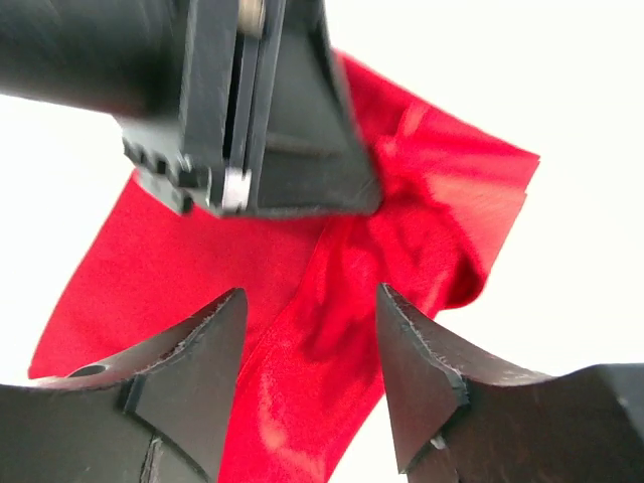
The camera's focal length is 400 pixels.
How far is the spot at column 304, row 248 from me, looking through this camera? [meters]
Maybe 0.200 meters.
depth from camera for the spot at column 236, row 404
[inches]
8.1 inches from the camera.
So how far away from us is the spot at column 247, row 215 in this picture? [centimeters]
The spot at column 247, row 215 sits about 12.6 centimeters away.
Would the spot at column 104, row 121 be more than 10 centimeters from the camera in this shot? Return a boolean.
True
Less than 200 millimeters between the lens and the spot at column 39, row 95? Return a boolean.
True
